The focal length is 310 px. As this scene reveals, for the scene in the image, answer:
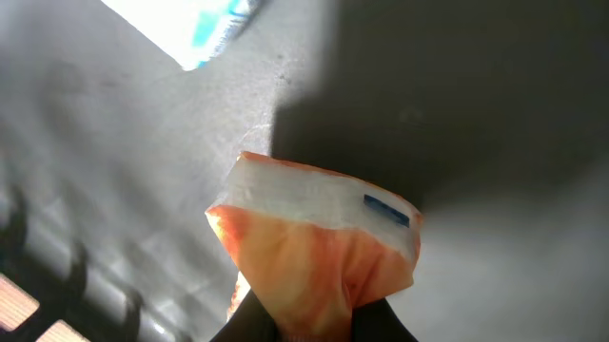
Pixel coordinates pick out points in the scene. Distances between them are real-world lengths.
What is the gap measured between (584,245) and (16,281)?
0.224 metres

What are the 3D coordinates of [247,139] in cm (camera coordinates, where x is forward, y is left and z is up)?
(10.1, 1.9, 1.1)

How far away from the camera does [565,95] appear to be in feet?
0.256

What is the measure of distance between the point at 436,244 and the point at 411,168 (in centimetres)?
3.1

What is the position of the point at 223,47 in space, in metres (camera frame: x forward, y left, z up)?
(0.089, 0.024, 0.036)

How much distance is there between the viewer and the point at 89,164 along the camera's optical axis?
120 millimetres

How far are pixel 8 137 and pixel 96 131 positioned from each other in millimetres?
43

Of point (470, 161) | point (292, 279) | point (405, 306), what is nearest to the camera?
point (292, 279)

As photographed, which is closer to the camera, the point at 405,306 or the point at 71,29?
the point at 71,29

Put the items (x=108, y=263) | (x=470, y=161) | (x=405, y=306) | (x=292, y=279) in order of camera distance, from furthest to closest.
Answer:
(x=108, y=263), (x=405, y=306), (x=470, y=161), (x=292, y=279)

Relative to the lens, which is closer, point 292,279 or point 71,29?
point 292,279

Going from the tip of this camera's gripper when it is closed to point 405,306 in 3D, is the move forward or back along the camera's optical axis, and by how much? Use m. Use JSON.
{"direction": "forward", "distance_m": 0.026}

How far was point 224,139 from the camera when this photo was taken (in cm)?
10.3

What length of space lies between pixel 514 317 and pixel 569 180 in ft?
0.190

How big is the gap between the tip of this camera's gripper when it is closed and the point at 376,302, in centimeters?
3.3

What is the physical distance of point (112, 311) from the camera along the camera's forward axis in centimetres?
15.6

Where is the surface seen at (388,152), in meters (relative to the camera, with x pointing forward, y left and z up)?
(0.094, -0.025, 0.006)

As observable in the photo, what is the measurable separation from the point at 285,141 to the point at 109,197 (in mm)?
82

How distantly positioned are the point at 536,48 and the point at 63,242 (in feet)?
0.642

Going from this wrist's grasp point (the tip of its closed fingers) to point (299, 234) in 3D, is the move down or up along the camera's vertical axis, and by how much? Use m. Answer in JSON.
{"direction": "up", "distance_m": 0.020}

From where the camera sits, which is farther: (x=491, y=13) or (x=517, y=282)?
(x=517, y=282)

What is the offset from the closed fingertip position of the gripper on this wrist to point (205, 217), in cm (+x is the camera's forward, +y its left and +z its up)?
(2.6, 3.9, 1.6)

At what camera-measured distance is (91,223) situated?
0.446 ft

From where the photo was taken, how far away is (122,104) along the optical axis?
0.105 metres

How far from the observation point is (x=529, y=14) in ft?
0.235

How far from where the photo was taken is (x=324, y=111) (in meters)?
0.092

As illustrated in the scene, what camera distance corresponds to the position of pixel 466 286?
0.365 feet
